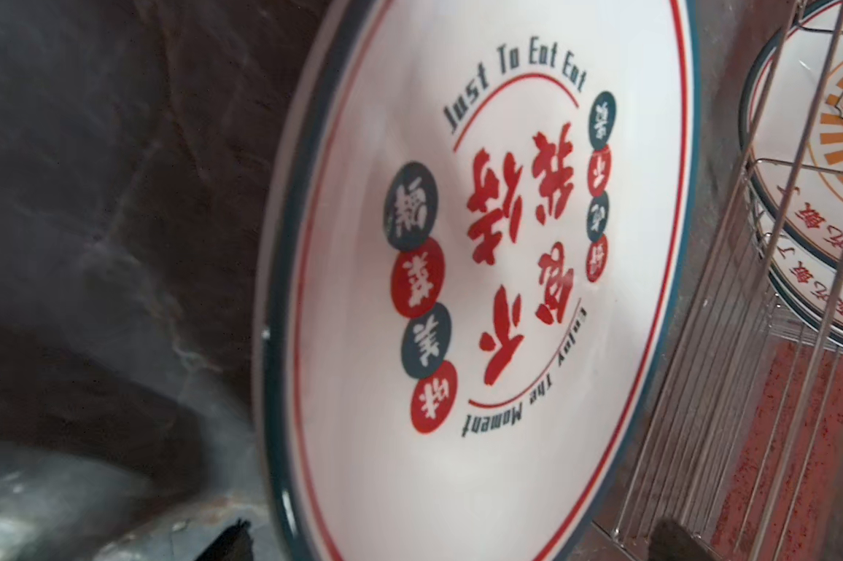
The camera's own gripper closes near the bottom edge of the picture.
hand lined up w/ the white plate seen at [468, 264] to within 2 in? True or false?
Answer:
True
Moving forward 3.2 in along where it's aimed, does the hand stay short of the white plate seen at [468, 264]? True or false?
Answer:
False
